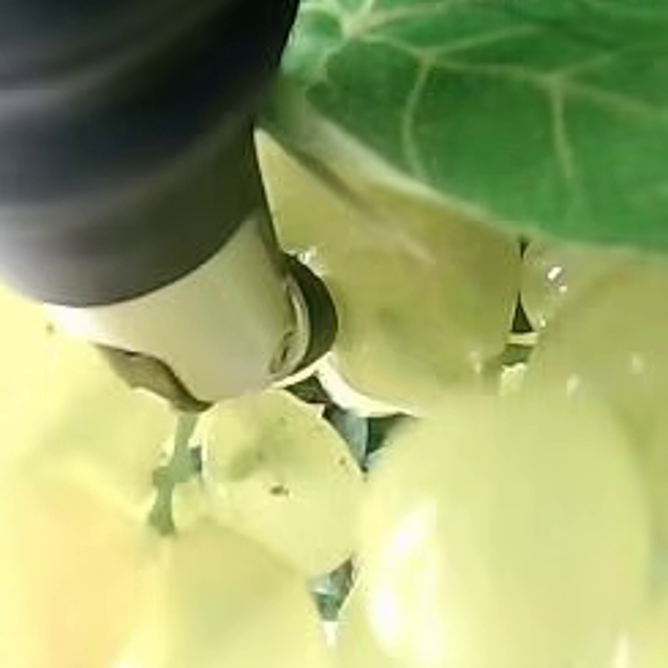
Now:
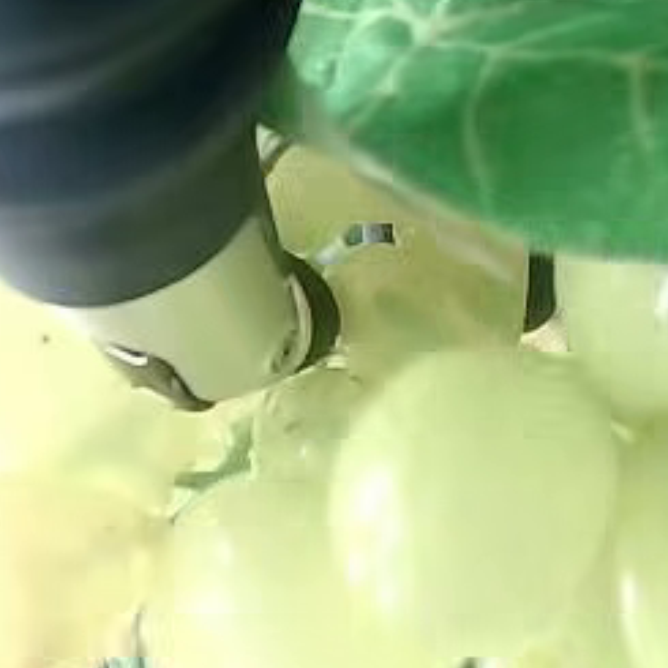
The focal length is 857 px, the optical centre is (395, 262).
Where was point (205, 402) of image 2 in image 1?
on the gripper
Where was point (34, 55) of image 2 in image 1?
on the gripper
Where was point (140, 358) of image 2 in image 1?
on the gripper
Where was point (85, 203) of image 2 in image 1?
on the gripper
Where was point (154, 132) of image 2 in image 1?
on the gripper
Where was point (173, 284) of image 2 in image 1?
on the gripper
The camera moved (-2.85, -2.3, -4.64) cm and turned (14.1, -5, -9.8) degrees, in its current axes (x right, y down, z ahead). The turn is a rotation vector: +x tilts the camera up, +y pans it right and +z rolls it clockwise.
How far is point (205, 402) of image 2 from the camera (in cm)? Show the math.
Same point in image 1: it moves with the camera, so can't triangulate
Depth ~ 10.0 cm
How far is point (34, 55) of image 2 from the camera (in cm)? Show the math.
Same point in image 1: it moves with the camera, so can't triangulate
Depth ~ 5.5 cm
